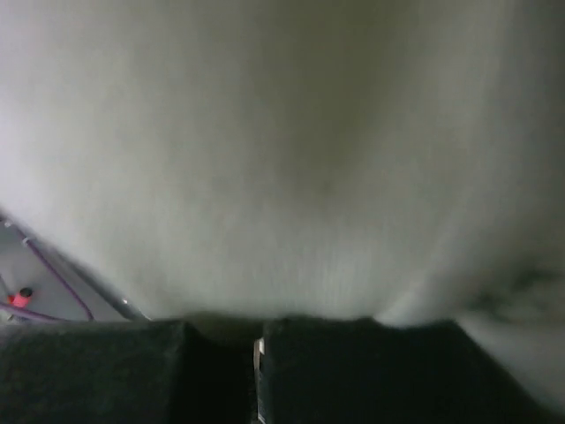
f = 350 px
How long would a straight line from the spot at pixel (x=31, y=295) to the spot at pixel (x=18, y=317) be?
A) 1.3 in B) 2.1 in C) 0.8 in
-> B
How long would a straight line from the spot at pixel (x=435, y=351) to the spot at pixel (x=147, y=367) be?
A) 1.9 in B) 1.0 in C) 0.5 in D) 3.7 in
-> B
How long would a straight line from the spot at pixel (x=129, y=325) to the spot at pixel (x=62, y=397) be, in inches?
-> 0.3 in.
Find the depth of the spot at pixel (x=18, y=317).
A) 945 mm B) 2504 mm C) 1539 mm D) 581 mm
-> D
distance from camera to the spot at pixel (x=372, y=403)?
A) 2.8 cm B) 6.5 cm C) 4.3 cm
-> A
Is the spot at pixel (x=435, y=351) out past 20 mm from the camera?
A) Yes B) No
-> A
